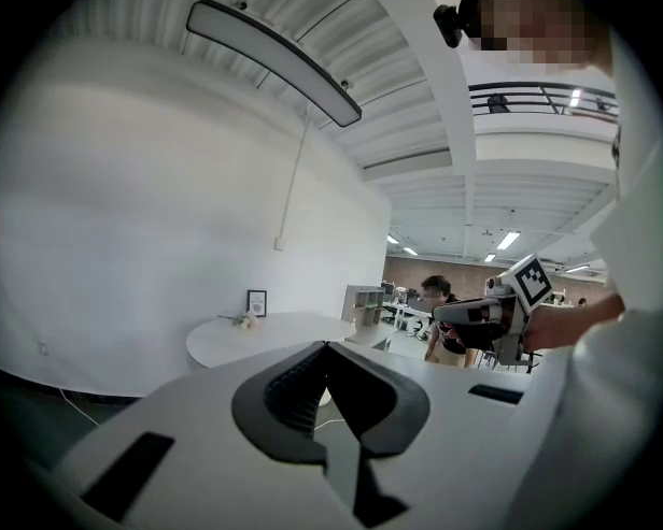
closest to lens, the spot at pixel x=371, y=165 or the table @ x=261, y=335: The table @ x=261, y=335.
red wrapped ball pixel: Not visible.
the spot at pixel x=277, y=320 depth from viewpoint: 1.2 meters.
